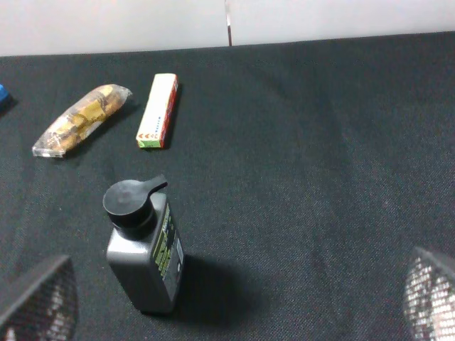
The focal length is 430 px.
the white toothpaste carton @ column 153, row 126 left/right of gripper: left
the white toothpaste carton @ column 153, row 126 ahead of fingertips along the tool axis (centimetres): 41.6
